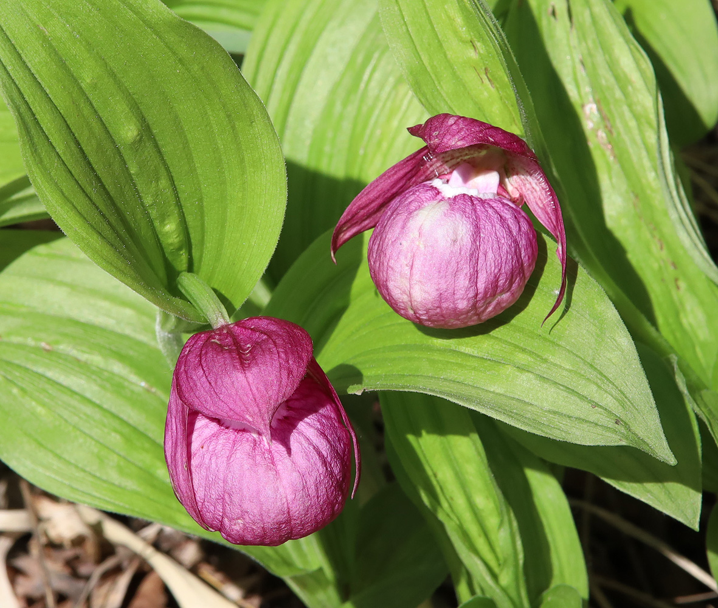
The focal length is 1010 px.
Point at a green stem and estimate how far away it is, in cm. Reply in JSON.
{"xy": [203, 298], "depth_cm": 27.1}
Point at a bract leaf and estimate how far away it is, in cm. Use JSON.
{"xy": [481, 356], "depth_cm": 26.5}
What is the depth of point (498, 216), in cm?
24.8
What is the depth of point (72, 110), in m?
0.250
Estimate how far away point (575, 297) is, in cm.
26.6
